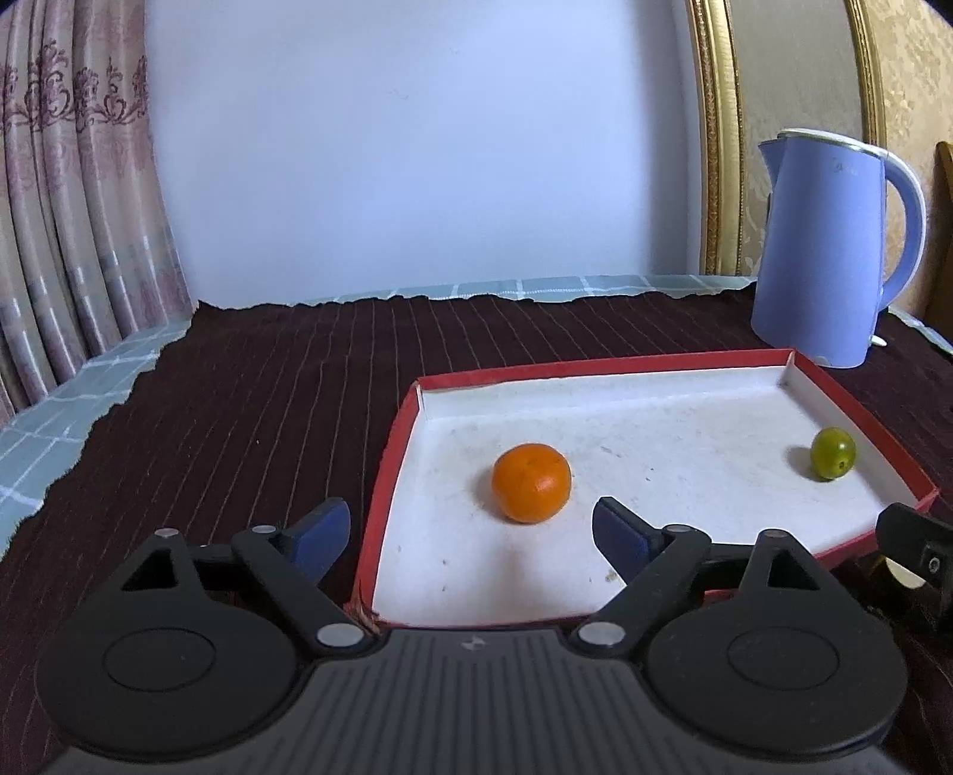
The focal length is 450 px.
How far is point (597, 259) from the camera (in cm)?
81.1
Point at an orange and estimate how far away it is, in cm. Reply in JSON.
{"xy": [530, 474], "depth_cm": 22.0}
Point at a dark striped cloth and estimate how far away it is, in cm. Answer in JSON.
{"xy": [262, 415], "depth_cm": 35.6}
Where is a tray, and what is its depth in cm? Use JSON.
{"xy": [703, 440], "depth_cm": 27.0}
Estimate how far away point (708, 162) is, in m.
0.576
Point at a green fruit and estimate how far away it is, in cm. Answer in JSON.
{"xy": [832, 450], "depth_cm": 20.7}
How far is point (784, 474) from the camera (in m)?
0.230
